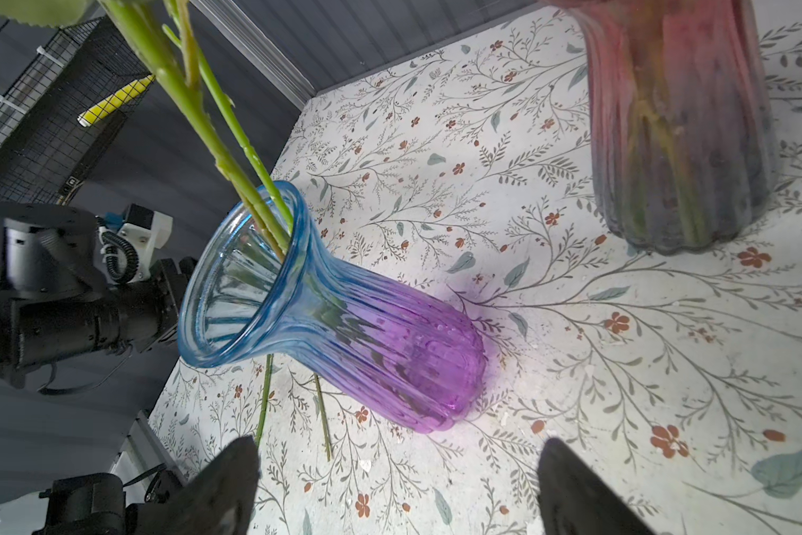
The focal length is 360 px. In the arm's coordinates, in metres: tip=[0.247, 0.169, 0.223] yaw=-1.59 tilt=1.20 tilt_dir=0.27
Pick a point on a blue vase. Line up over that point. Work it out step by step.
Blue vase: pixel (368, 331)
Going straight down, the gripper lands at: (581, 502)
Error right in the image ≈ -0.070 m
Error up in the image ≈ 0.080 m
Image right, in the arm's axes = (cos(yaw), sin(yaw)) = (cos(-1.59), sin(-1.59)) = (-0.019, -1.000)
Image up, in the arm's axes = (-sin(yaw), cos(yaw)) = (1.000, -0.019)
Move = error right * image right + error up * image up = -0.070 * (-0.019, -1.000) + 0.080 * (1.000, -0.019) = (0.081, 0.068) m
Target = tip + move = (0.247, 0.169) + (0.081, 0.068) = (0.328, 0.237) m
Length of the move = sqrt(0.081^2 + 0.068^2) = 0.106 m
Lined up already (within 0.02 m)? 0.106 >= 0.02, so no
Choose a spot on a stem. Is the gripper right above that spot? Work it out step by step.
Stem: pixel (268, 369)
Going straight down, the gripper lands at: (581, 502)
Error right in the image ≈ -0.358 m
Error up in the image ≈ 0.157 m
Image right, in the arm's axes = (cos(yaw), sin(yaw)) = (cos(-1.59), sin(-1.59)) = (-0.019, -1.000)
Image up, in the arm's axes = (-sin(yaw), cos(yaw)) = (1.000, -0.019)
Move = error right * image right + error up * image up = -0.358 * (-0.019, -1.000) + 0.157 * (1.000, -0.019) = (0.164, 0.355) m
Target = tip + move = (0.247, 0.169) + (0.164, 0.355) = (0.411, 0.524) m
Length of the move = sqrt(0.164^2 + 0.355^2) = 0.391 m
Lined up (within 0.02 m)? 0.391 >= 0.02, so no
